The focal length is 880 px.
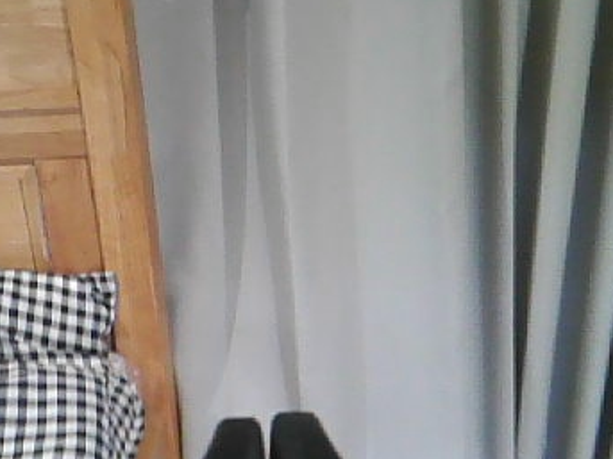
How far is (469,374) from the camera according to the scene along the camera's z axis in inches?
45.85

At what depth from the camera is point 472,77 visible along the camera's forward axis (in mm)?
1147

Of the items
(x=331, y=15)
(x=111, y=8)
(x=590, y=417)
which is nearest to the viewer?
(x=111, y=8)

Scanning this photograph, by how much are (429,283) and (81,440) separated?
494 millimetres

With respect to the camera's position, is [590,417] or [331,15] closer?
[331,15]

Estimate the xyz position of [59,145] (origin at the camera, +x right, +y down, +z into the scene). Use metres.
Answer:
(-0.277, -0.095, 0.991)

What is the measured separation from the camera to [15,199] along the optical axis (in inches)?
39.86

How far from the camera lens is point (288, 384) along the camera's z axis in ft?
3.729

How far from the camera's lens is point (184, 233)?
44.66 inches

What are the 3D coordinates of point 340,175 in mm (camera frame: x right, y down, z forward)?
(42, -66, 1102)

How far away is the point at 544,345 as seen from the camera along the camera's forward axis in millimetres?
1279

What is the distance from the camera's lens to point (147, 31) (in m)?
1.083

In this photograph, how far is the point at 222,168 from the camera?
1.128 m

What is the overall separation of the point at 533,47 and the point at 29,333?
0.730 metres

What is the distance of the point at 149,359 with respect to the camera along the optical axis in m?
1.071

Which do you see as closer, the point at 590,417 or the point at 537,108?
the point at 537,108

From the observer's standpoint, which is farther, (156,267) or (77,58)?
(156,267)

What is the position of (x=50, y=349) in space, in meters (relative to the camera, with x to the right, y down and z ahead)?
(-0.290, 0.137, 0.994)

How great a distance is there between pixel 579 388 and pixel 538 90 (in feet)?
1.467

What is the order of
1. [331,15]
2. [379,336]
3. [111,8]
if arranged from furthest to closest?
1. [379,336]
2. [331,15]
3. [111,8]

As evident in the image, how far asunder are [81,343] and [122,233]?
0.447ft

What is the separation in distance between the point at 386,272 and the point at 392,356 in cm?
11.3

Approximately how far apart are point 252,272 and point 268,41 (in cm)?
29.7
